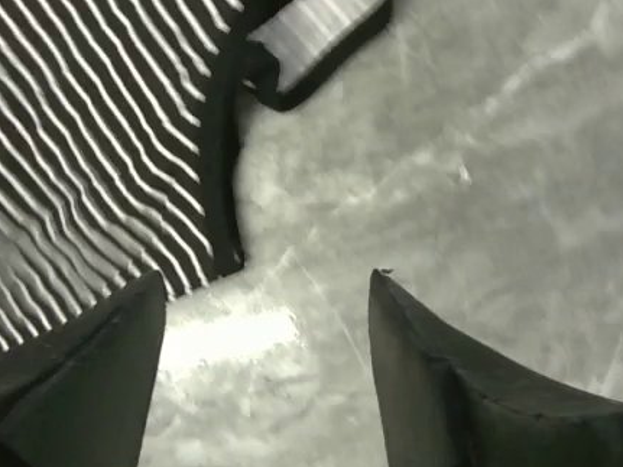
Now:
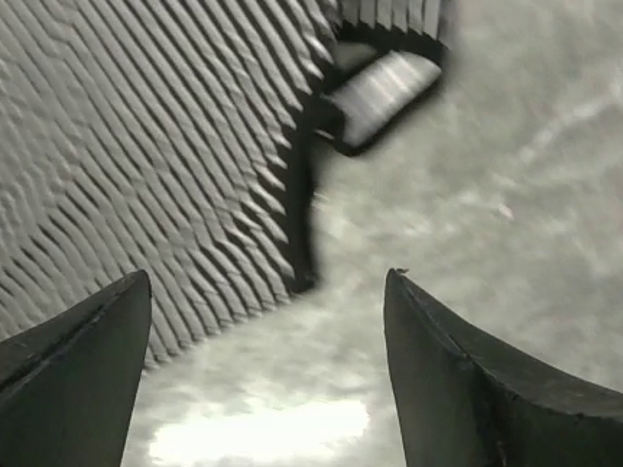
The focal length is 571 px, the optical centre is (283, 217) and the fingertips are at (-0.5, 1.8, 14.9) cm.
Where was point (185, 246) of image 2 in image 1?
[74, 222]
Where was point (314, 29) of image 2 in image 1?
out of view
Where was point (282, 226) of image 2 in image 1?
[196, 196]
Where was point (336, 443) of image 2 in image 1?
[271, 437]
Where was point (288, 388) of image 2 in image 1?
[215, 381]
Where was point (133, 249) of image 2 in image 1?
[9, 226]
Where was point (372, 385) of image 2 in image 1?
[310, 373]
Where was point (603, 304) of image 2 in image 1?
[569, 278]
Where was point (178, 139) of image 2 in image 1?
[52, 88]
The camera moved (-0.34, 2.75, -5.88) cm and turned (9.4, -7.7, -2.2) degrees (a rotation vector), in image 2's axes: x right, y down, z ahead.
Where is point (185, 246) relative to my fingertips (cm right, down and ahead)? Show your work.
Same point in image 1: (74, 222)
Lens distortion: small
Corrected for the turn = (74, 222) rotated by (-9.4, 7.7, 2.2) degrees = (154, 308)
Parallax in y = 308 − 246 = 62 px
Pixels from centre = 308 − 217 = 91 px
Depth = (focal length × move down − pixels from centre × move ahead) / parallax = (571 × 2.75 − 91 × (-5.88)) / 62 = (1570.25 − (-535.08)) / 62 = 2105.33 / 62 = 34.0 cm
Right of the camera = (x − centre x) × depth / focal length = (185 − 283) × 34.0 / 571 = -5.8 cm
Down from the camera = (y − centre y) × depth / focal length = (246 − 217) × 34.0 / 571 = 1.7 cm
From the fingertips = (right, down, depth) − fingertips = (-5.8, 1.7, 34.0) − (-0.5, 1.8, 14.9) = (-5.3, -0.1, 19.1) cm
Would the fingertips close on that exact spot? no
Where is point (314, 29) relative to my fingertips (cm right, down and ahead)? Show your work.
Same point in image 1: out of view, so can't triangulate
Depth ≈ 32.2 cm
Right of the camera = (x − centre x) × depth / focal length = (314 − 283) × 32.2 / 571 = 1.7 cm
Down from the camera = (y − centre y) × depth / focal length = (29 − 217) × 32.2 / 571 = -10.6 cm
From the fingertips = (right, down, depth) − fingertips = (1.7, -10.6, 32.2) − (-0.5, 1.8, 14.9) = (2.2, -12.4, 17.3) cm
Would the fingertips close on that exact spot? no
